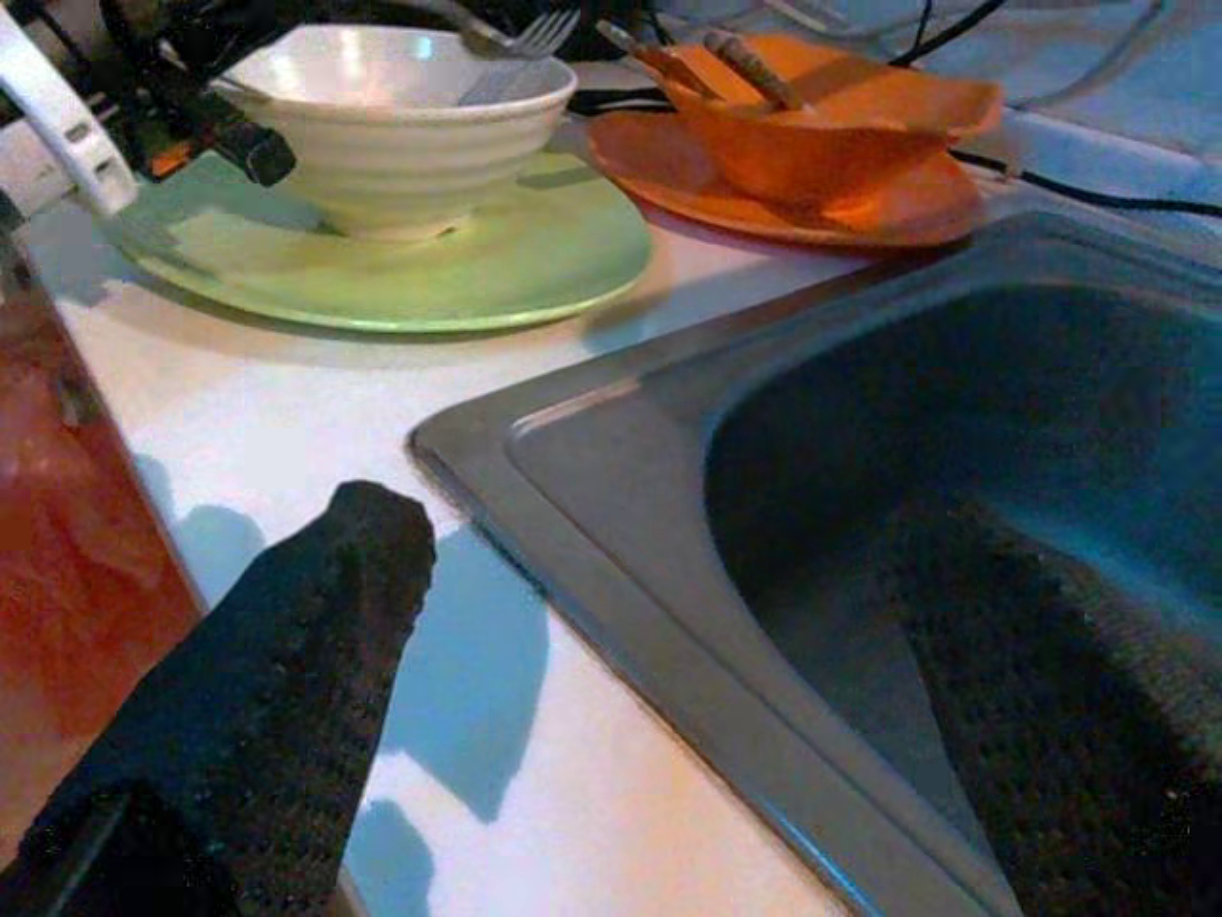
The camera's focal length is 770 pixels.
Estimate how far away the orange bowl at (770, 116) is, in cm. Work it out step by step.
Real size ≈ 13.2 cm
Endpoints: (664, 91), (934, 155)
Apparent size = √((934 − 664)² + (155 − 91)²) = 277 px
Depth = focal length × real size / apparent size = 770 × 13.2 / 277 = 36.7 cm
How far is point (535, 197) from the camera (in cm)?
36.3
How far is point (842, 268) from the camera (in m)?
0.356
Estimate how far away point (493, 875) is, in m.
0.135
